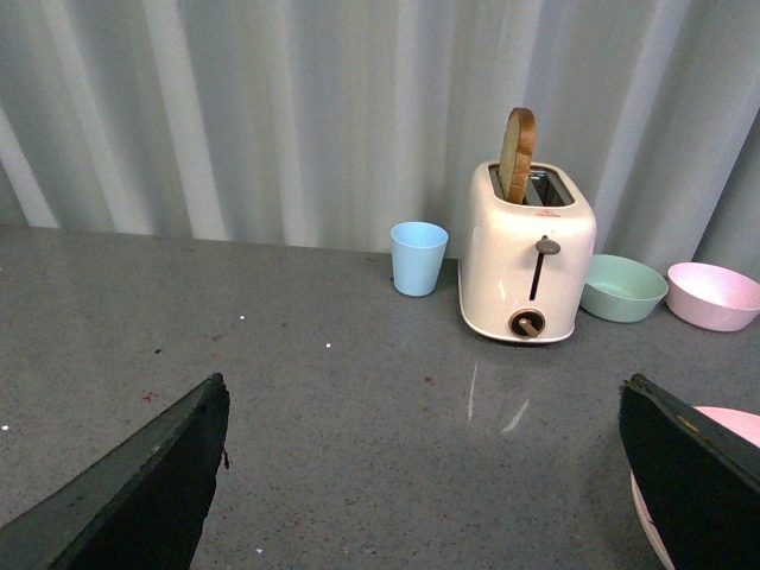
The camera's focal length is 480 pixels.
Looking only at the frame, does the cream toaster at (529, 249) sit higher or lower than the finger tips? The cream toaster at (529, 249) is higher in the frame.
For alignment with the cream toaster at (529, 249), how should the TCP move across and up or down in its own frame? It's 0.146 m right and 0.137 m down in the gripper's frame.
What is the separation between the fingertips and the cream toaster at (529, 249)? 0.418 m away.
